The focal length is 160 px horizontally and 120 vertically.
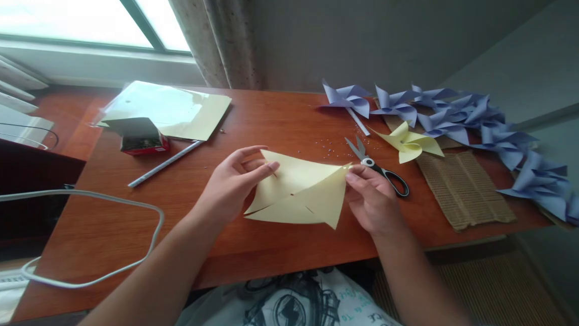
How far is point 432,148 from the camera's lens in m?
0.350

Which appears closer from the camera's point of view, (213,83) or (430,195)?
(430,195)

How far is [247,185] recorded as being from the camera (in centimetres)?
20.2

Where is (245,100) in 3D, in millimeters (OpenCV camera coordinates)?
(-102, -192, 377)

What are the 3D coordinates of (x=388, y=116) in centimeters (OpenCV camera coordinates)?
(26.6, -16.5, 41.0)

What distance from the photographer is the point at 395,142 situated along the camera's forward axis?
0.363 meters

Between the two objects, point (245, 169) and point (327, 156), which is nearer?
point (245, 169)

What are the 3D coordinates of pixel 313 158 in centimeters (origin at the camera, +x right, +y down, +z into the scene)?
(5.1, -1.3, 32.7)

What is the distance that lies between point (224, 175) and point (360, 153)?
274mm

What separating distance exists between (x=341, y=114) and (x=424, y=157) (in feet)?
0.792

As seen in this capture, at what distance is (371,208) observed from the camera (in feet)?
0.634

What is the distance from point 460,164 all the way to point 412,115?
0.661 ft

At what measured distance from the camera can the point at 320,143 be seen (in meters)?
0.346

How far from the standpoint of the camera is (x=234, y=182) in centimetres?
19.7

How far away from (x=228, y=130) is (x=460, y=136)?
56.7cm

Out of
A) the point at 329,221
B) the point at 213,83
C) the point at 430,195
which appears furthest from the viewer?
the point at 213,83

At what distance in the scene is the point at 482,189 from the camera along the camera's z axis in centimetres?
34.2

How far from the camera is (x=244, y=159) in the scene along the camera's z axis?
256 millimetres

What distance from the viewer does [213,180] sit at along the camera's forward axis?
0.683 feet

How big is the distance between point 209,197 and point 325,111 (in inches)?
13.84

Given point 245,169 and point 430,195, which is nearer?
point 245,169

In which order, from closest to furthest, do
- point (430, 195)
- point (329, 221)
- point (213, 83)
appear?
point (329, 221), point (430, 195), point (213, 83)

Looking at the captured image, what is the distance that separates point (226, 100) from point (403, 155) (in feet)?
1.359
